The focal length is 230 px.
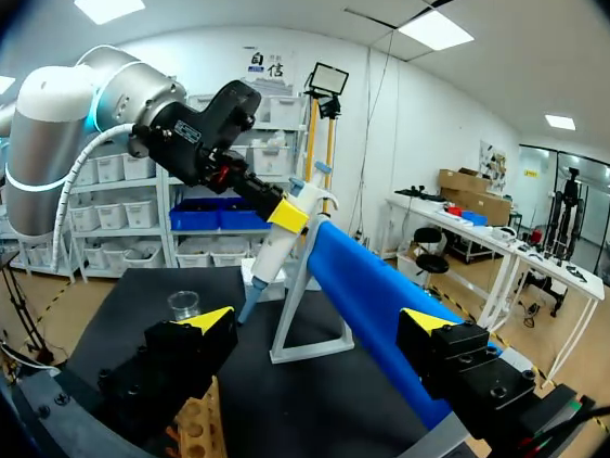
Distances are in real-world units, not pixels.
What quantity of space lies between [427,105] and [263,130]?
2.26m

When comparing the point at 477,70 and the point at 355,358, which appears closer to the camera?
the point at 355,358

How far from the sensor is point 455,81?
2328mm

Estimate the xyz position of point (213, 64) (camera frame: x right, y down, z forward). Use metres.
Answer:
(-0.956, -1.662, 1.751)

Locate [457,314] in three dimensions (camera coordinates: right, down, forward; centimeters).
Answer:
(131.9, 74.5, 156.5)

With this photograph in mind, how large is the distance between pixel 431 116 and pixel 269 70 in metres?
2.22

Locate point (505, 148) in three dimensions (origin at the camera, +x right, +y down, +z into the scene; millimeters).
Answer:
(4108, -1704, 3137)

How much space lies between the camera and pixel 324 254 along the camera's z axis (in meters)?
0.28

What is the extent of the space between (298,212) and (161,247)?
6.745 feet

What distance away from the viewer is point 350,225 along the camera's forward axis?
269.8 centimetres

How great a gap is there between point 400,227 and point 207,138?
9.842 ft

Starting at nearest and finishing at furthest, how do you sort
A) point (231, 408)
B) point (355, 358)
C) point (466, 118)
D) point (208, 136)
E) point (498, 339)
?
point (208, 136) → point (231, 408) → point (355, 358) → point (498, 339) → point (466, 118)

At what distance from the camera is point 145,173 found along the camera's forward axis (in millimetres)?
1517

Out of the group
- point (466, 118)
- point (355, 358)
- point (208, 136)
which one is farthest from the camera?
point (466, 118)

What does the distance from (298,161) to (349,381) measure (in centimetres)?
206.1

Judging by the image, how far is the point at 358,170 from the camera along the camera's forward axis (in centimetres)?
252.2

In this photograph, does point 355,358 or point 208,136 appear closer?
point 208,136

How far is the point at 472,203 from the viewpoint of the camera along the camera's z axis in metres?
2.38

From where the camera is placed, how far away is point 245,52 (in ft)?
5.87

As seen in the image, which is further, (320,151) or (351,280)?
(320,151)

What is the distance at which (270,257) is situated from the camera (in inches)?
9.93

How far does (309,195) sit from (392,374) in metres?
0.18

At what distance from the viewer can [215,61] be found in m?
1.74
